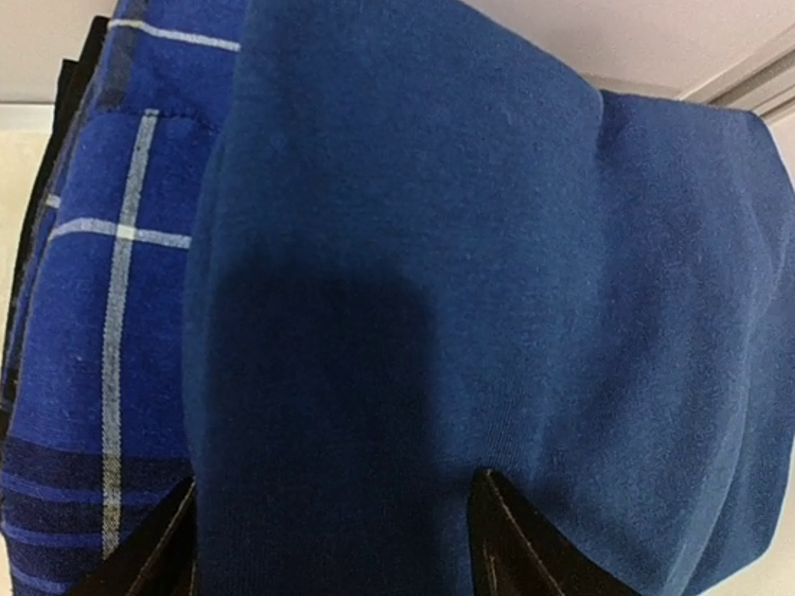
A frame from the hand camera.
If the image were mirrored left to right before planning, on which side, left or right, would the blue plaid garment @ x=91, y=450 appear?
right
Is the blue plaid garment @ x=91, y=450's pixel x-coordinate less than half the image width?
yes
